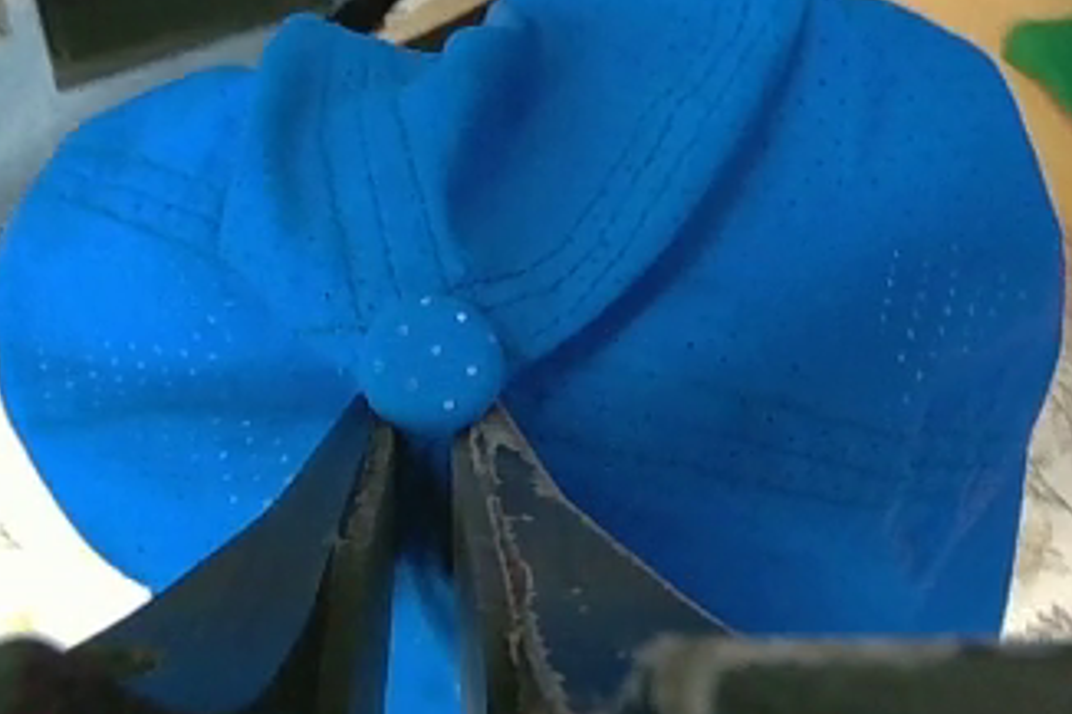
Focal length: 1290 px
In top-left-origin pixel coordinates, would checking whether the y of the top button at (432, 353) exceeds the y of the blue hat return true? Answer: Yes.
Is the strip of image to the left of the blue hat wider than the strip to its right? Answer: Yes.
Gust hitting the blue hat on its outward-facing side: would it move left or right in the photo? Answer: Left.
